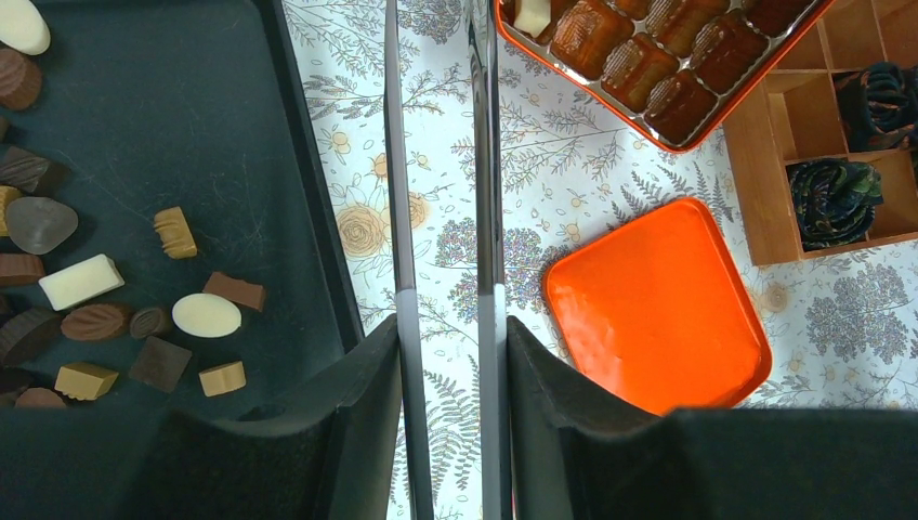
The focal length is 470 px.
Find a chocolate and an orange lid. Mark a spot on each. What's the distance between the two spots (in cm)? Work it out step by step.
Chocolate: pixel (96, 322), depth: about 27.9 cm
Orange lid: pixel (648, 297), depth: about 40.7 cm
Difference across the image: about 38.5 cm
Depth difference = 40.7 - 27.9 = 12.8 cm
Total distance = sqrt(difference across the image^2 + depth difference^2) = sqrt(38.5^2 + 12.8^2) = 40.6 cm
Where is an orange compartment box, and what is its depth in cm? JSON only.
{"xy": [667, 59], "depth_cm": 31.5}
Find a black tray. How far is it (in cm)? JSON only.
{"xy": [170, 114], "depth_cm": 31.7}
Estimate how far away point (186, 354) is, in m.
0.289
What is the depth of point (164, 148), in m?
0.314
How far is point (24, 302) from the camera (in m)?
0.280
